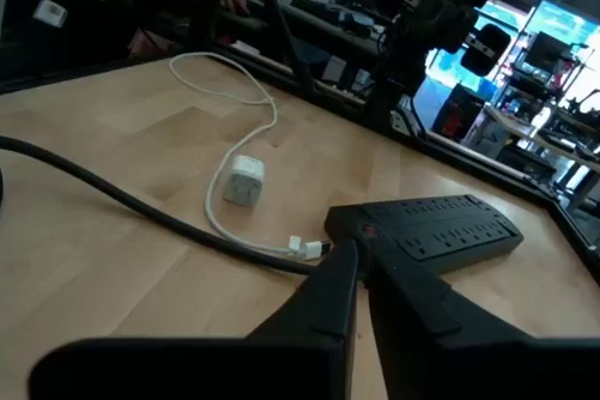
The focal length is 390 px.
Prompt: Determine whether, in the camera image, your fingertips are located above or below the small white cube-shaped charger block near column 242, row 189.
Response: In the camera image, the fingertips are below the small white cube-shaped charger block near column 242, row 189.

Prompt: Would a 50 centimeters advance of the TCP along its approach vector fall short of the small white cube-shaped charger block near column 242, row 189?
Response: nope

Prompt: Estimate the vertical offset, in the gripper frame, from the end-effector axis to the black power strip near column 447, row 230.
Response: The gripper should go 138 millimeters down.

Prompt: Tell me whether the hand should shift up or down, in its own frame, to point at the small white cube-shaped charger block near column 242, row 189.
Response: Go down.

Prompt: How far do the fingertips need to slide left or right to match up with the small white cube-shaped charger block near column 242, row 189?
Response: Probably 85 millimeters to the left.

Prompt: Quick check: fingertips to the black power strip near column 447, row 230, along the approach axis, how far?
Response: Still 283 millimeters.

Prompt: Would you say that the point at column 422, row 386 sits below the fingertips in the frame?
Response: Yep.

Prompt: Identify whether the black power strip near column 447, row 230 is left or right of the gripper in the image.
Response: Right.

